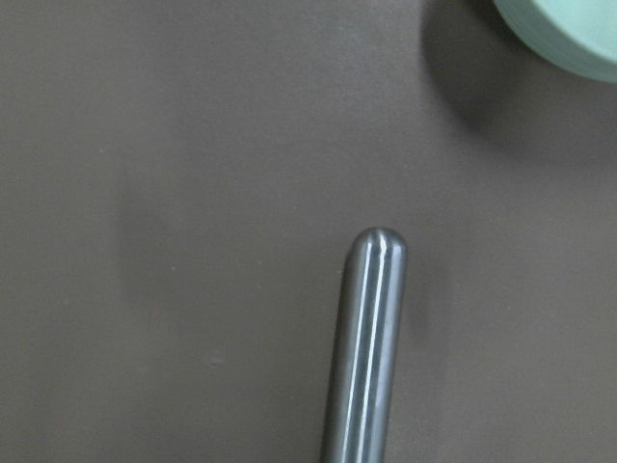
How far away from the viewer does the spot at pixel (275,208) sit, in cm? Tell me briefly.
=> In this image, the depth of the spot at pixel (275,208) is roughly 20.4 cm.
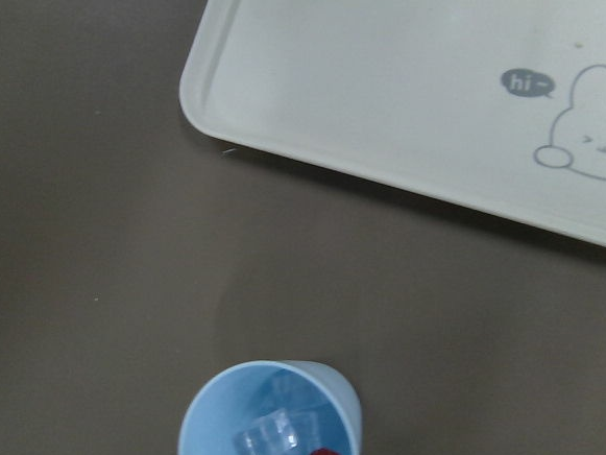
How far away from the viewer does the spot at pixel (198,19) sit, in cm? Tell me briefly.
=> In this image, the depth of the spot at pixel (198,19) is roughly 33.1 cm.
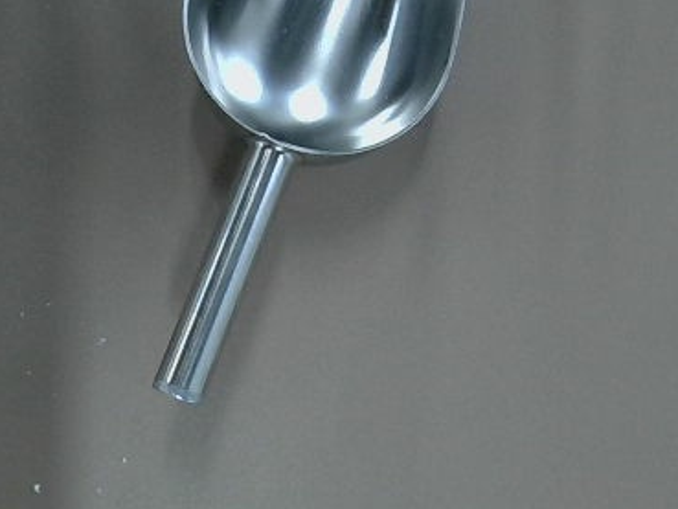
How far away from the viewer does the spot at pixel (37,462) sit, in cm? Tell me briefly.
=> In this image, the depth of the spot at pixel (37,462) is roughly 33.1 cm.
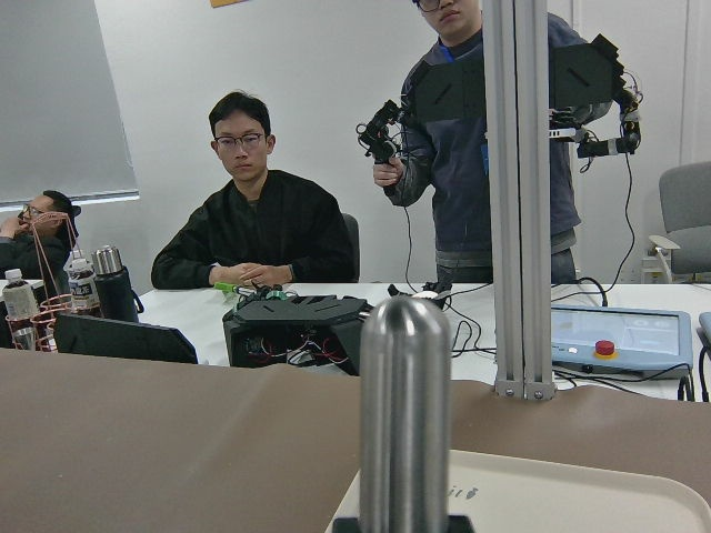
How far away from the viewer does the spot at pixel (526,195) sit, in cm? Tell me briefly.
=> In this image, the depth of the spot at pixel (526,195) is roughly 55.5 cm.
